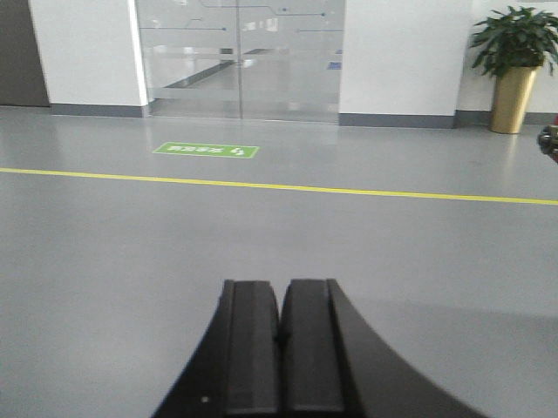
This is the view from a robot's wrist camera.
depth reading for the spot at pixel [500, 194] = 7.9 feet
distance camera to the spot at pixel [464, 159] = 9.7 feet
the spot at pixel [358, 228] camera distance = 6.8 feet
